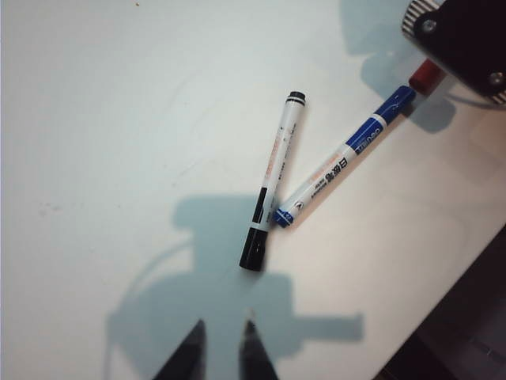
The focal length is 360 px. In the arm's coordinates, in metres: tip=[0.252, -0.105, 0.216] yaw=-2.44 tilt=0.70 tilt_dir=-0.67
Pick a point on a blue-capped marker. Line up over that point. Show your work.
Blue-capped marker: pixel (403, 96)
Where the gripper would land: (286, 281)
Error right in the picture ≈ 0.089 m
Error up in the picture ≈ 0.142 m
Picture right, in the arm's axes = (cos(yaw), sin(yaw)) = (cos(-2.44), sin(-2.44)) = (-0.764, -0.645)
Picture up, in the arm's axes = (-sin(yaw), cos(yaw)) = (0.645, -0.764)
Move = error right × picture right + error up × picture up = 0.089 × (-0.764, -0.645) + 0.142 × (0.645, -0.764) = (0.024, -0.166) m
Goal = tip + move = (0.252, -0.105) + (0.024, -0.166) = (0.276, -0.271) m
Distance to move = √(0.024² + (-0.166)²) = 0.168 m
Lined up to begin with (within 0.02 m)? 0.168 ≥ 0.02, so no
